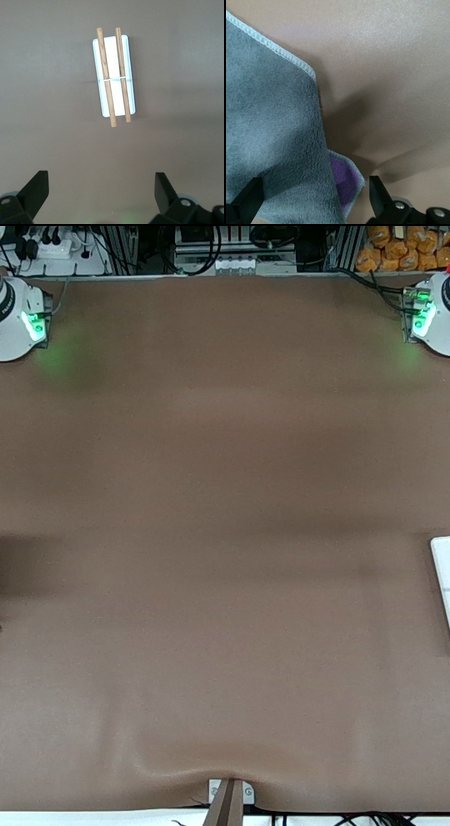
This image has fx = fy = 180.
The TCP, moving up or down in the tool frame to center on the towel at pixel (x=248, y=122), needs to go 2.1 inches up.
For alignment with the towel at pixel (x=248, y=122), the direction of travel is left.
